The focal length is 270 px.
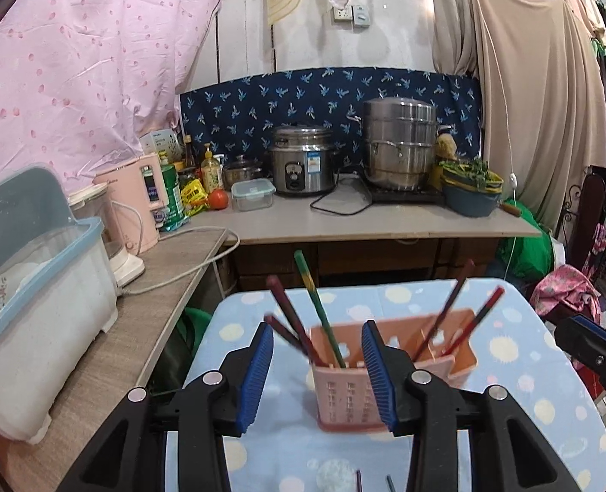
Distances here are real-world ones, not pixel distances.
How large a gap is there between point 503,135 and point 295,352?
1.258 meters

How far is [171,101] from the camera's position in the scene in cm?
96.2

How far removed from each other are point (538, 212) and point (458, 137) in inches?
26.11

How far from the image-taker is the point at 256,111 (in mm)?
1091

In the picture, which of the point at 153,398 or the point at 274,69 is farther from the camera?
the point at 274,69

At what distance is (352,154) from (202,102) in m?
0.771

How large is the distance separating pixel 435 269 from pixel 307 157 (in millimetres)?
624

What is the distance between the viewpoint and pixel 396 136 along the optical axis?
77.7cm

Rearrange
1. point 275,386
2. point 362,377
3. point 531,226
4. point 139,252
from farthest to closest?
point 531,226 > point 139,252 > point 275,386 > point 362,377

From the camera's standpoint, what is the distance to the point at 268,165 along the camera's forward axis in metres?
1.208

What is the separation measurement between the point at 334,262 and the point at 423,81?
37.33 inches

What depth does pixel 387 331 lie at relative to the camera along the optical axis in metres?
0.270

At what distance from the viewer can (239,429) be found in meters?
0.062

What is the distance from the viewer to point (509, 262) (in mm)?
843

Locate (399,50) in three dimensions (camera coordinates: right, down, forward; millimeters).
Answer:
(467, -992, 993)

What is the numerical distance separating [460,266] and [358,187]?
0.520 m

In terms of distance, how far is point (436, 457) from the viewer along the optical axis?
40 millimetres

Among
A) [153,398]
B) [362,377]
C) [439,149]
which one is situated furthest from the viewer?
[439,149]

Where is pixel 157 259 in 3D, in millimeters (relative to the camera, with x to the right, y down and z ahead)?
(-365, 29, 588)

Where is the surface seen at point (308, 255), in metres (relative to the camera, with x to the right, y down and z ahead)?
(0.017, 0.029, 0.863)

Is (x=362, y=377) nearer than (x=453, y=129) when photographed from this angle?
Yes

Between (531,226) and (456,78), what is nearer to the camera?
(531,226)

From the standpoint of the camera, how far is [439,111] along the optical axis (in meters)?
1.011
